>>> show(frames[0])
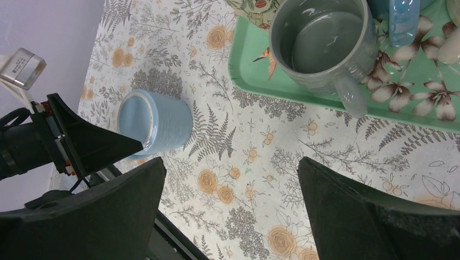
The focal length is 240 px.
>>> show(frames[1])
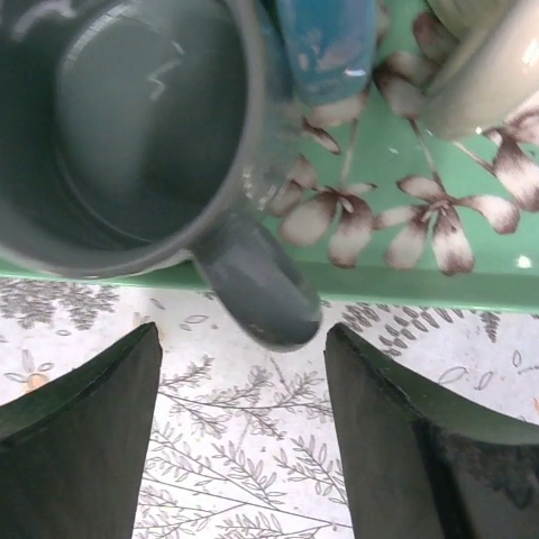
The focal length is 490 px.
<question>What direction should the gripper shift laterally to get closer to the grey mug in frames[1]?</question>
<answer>left</answer>
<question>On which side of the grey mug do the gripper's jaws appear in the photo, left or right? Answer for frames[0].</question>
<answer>left</answer>
